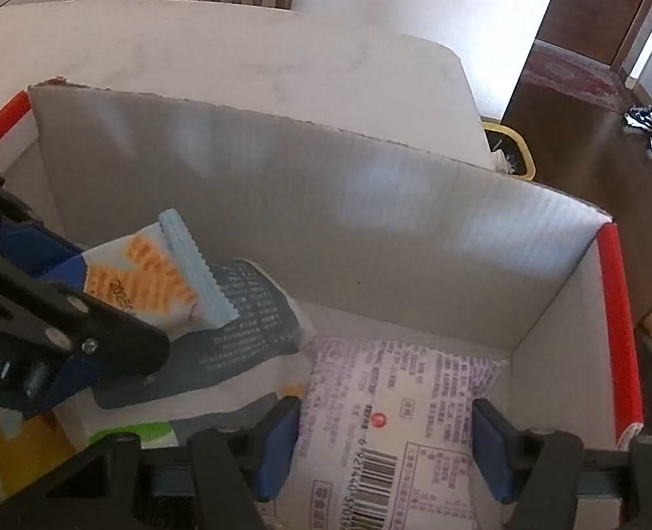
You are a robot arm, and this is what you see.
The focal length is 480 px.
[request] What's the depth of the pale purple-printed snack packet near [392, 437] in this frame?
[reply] Around 124 mm.
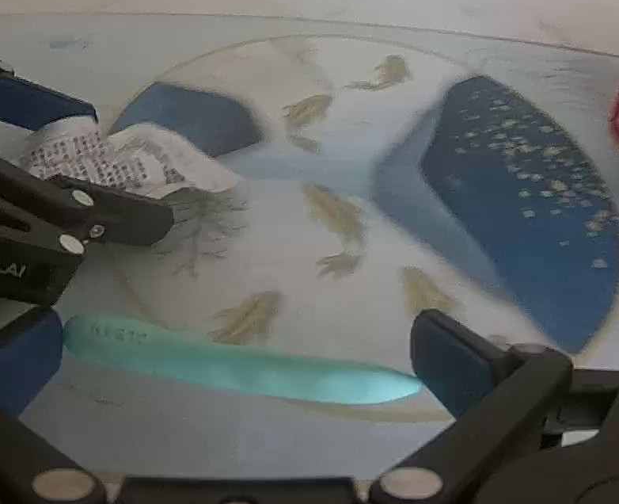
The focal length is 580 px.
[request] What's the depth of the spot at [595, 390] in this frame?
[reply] Around 83 mm.
